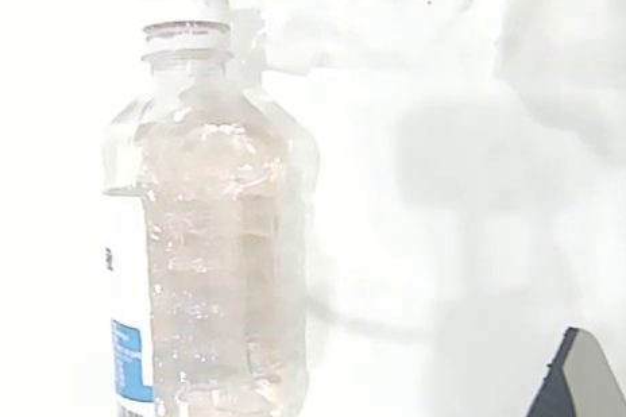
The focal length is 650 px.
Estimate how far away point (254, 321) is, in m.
0.240
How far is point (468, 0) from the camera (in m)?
0.230
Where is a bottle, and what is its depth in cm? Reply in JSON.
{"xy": [198, 172], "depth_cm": 21.6}
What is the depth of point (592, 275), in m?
0.247
